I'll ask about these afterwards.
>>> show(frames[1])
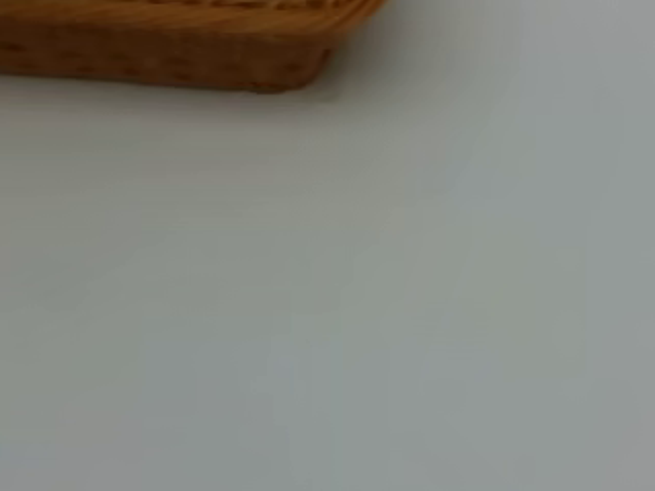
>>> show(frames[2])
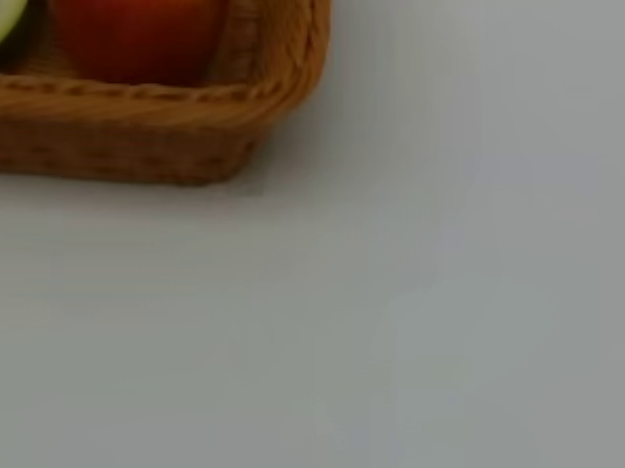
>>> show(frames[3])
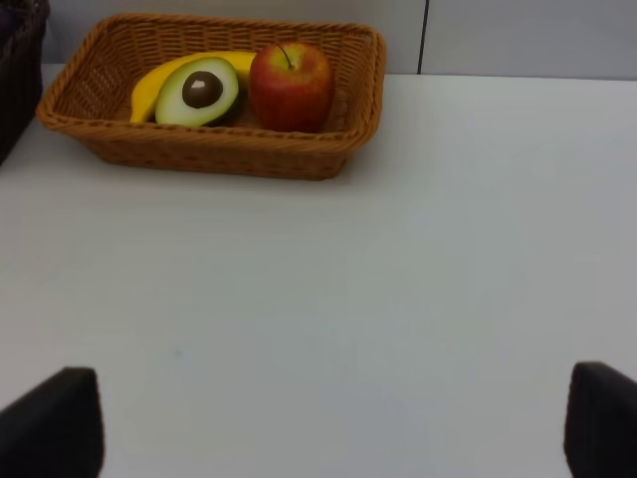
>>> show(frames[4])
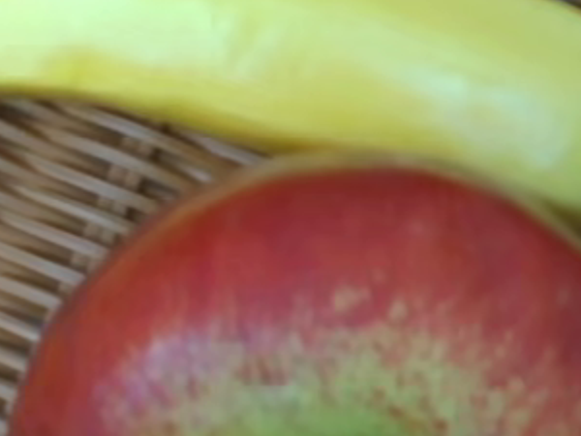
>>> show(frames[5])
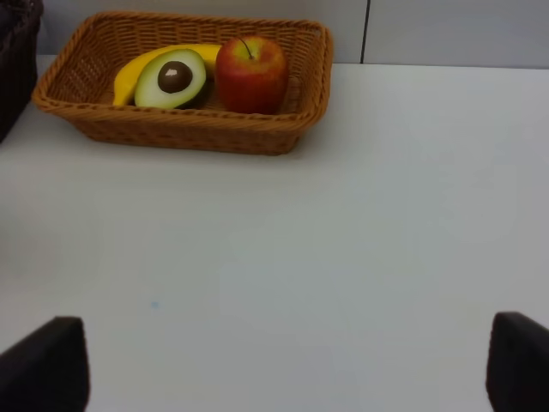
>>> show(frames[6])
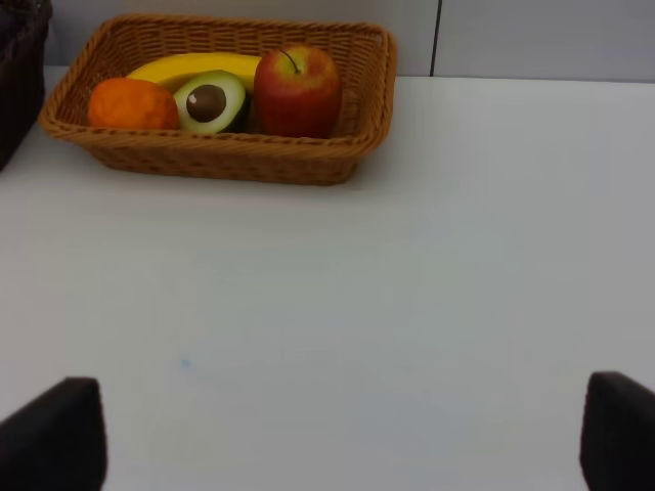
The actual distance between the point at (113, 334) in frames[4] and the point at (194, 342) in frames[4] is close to 9 mm.
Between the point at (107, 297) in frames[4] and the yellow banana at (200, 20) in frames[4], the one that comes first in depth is the point at (107, 297) in frames[4].
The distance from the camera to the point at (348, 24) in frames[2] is 674 mm.
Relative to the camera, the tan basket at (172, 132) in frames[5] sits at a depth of 546 mm.
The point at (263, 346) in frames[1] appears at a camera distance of 478 mm.
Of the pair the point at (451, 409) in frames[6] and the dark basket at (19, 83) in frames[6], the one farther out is the dark basket at (19, 83) in frames[6].
